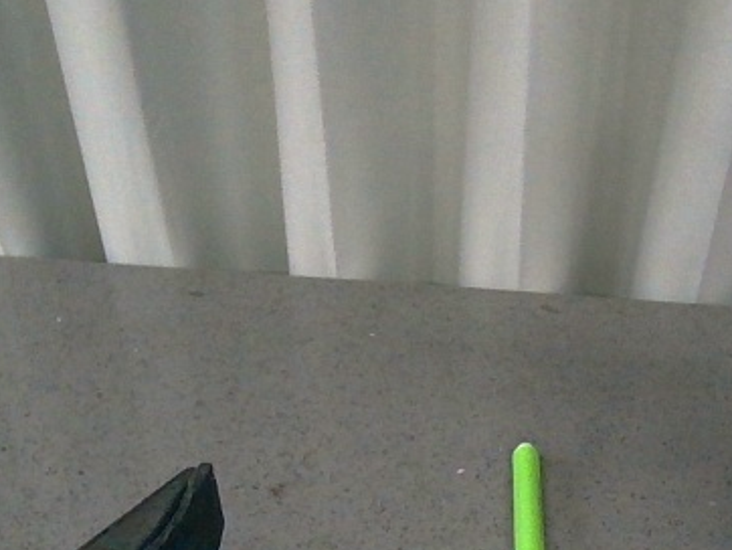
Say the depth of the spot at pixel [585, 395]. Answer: 53.0 cm
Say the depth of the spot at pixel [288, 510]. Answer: 44.6 cm
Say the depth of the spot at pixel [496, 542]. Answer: 41.8 cm
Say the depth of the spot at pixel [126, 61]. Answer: 61.4 cm
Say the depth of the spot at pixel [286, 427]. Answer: 51.0 cm
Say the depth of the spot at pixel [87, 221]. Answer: 73.9 cm
